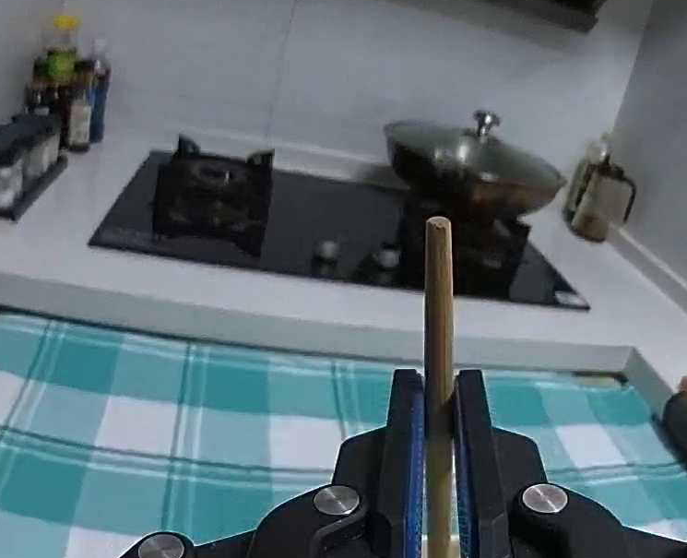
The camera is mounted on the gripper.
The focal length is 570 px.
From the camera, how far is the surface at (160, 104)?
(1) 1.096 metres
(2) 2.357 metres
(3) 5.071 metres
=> 1
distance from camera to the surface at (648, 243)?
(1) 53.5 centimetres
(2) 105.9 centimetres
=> 2
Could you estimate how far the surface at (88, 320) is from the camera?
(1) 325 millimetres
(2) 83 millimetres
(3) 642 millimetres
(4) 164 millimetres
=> 3
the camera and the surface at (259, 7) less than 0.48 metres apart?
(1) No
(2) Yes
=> 1
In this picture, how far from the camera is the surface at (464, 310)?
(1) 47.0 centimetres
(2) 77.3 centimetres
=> 2
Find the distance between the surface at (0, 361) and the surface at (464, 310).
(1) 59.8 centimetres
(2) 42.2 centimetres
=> 1
